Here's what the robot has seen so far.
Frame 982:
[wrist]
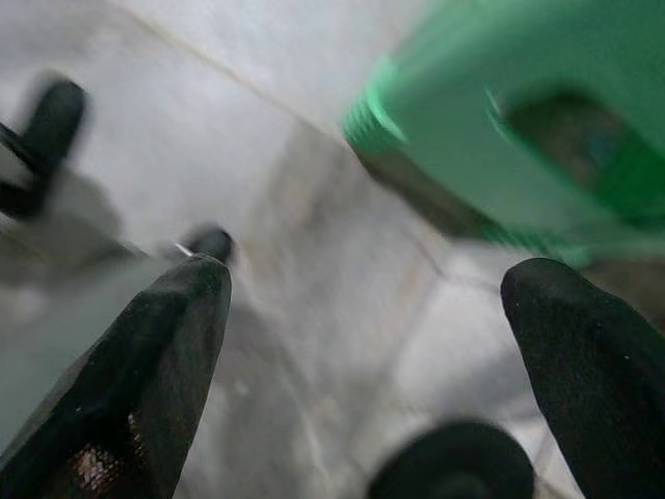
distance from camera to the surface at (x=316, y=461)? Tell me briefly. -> Approximately 67.1 centimeters.
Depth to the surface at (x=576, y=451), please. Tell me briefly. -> Somewhere near 7.6 centimeters.
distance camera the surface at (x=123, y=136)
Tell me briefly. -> Somewhere near 57.7 centimeters.
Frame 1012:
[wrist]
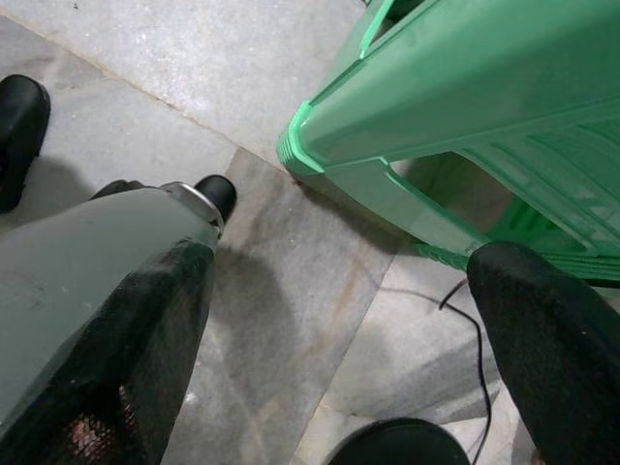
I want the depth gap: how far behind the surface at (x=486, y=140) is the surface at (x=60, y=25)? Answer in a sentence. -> The gap is 33.3 centimeters.
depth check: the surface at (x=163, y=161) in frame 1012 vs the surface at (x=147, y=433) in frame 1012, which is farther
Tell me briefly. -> The surface at (x=163, y=161) in frame 1012, by depth.
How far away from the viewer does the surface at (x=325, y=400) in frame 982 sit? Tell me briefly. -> Maybe 65.8 centimeters.
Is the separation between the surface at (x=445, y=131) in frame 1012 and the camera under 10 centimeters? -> No.
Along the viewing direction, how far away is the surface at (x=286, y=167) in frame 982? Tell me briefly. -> Roughly 60.9 centimeters from the viewpoint.
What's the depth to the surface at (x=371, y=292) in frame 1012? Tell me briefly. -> Estimated at 64.8 centimeters.
